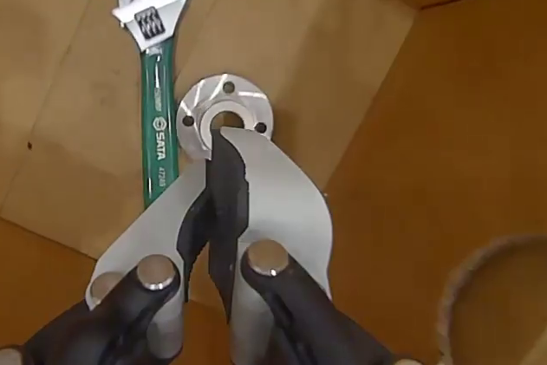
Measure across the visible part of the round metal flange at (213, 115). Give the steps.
True span ≈ 5.7 cm
Edges: (176, 128), (267, 97)
Span in pixels = sqrt((267 - 176)^2 + (128 - 97)^2) = 96 px
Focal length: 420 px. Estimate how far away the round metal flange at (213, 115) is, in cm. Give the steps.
Depth = focal length * true span / span in pixels = 420 * 5.7 / 96 = 24.9 cm
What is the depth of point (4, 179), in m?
0.250
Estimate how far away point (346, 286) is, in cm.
20.1
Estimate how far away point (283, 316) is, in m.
0.081
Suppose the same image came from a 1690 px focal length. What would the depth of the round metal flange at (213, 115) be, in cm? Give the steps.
Depth = focal length * true span / span in pixels = 1690 * 5.7 / 96 = 100.3 cm
